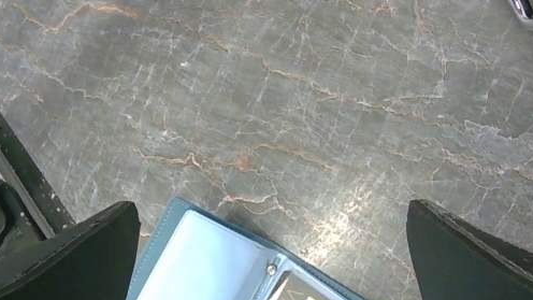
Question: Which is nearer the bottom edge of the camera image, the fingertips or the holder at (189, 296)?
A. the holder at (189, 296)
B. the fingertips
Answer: A. the holder at (189, 296)

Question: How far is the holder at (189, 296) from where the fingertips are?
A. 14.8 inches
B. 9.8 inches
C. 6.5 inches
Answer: C. 6.5 inches

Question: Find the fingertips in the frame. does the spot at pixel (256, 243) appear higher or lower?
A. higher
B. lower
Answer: B. lower

